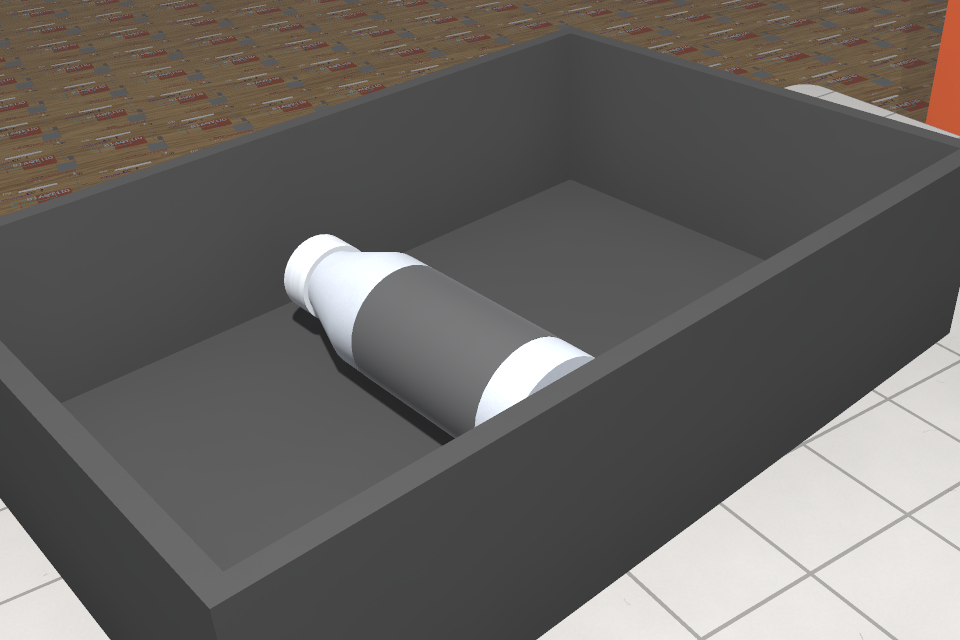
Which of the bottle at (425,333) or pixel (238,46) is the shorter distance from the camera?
The bottle at (425,333) is closest.
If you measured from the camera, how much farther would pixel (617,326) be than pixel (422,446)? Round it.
Pixel (617,326) sits 6cm further back.
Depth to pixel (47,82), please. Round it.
Its depth is about 284cm.
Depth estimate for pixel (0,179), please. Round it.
Approximately 233cm.
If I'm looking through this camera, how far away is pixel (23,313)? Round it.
The camera is 37cm from pixel (23,313).
